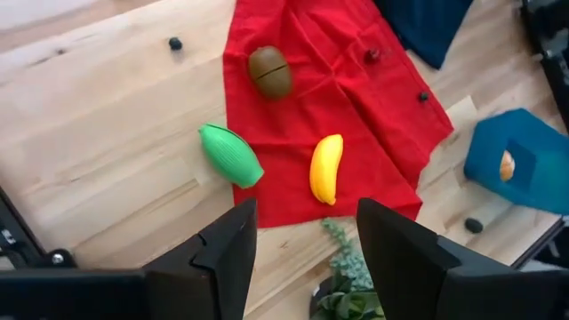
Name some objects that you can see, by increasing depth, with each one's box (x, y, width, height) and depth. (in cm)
- green toy corn: [199, 124, 65, 64]; 33.1 cm
- brown toy kiwi: [248, 46, 45, 54]; 34.6 cm
- small black object: [169, 37, 14, 14]; 34.9 cm
- yellow toy banana: [309, 134, 34, 71]; 38.1 cm
- red cloth: [223, 0, 229, 228]; 42.2 cm
- dark blue cloth: [373, 0, 100, 69]; 47.2 cm
- small black object: [464, 218, 20, 16]; 48.7 cm
- blue container: [464, 108, 105, 107]; 53.6 cm

